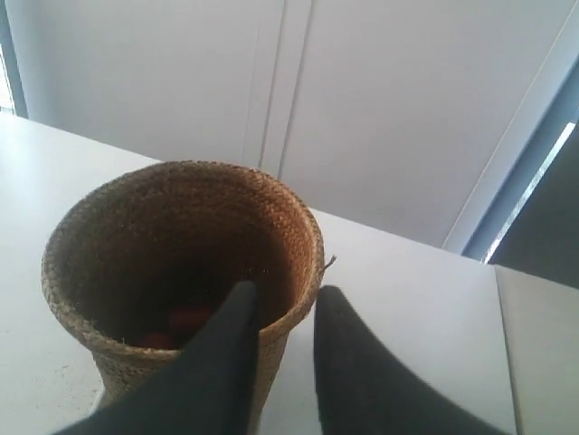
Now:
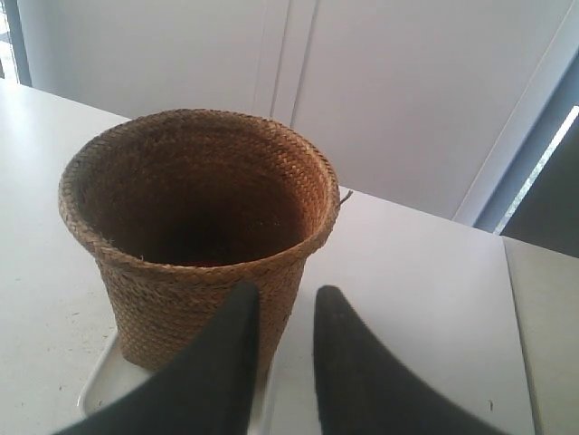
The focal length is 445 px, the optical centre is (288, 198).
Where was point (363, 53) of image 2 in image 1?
[354, 77]
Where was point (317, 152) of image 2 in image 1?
[303, 207]
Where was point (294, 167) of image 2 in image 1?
[281, 218]
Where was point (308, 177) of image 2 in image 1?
[294, 230]
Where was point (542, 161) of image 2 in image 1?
[534, 181]
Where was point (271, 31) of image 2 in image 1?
[262, 55]
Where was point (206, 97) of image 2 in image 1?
[199, 119]
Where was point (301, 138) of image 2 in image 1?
[287, 190]
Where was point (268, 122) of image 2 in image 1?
[255, 173]
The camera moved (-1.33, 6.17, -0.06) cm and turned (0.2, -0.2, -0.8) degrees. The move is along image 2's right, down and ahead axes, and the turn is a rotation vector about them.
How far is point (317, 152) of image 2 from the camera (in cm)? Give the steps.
In image 1: (303, 207)
Lens distortion: small
Corrected for the turn = (303, 207) rotated by (-0.2, 0.2, 0.8) degrees = (304, 209)
Shift in y = 209 - 152 = 57 px
Pixels from centre = 209 - 198 = 11 px
Depth = (focal length * move down - pixels from centre * move ahead) / shift = (445 * 6.17 - 11 * (-0.06)) / 57 = (2745.65 - (-0.66)) / 57 = 2746.31 / 57 = 48.2 cm
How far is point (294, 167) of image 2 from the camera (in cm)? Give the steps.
In image 1: (281, 218)
Lens distortion: small
Corrected for the turn = (281, 218) rotated by (-0.2, 0.2, 0.8) degrees = (282, 219)
Shift in y = 219 - 167 = 52 px
Pixels from centre = 219 - 198 = 21 px
Depth = (focal length * move down - pixels from centre * move ahead) / shift = (445 * 6.17 - 21 * (-0.06)) / 52 = (2745.65 - (-1.26)) / 52 = 2746.91 / 52 = 52.8 cm
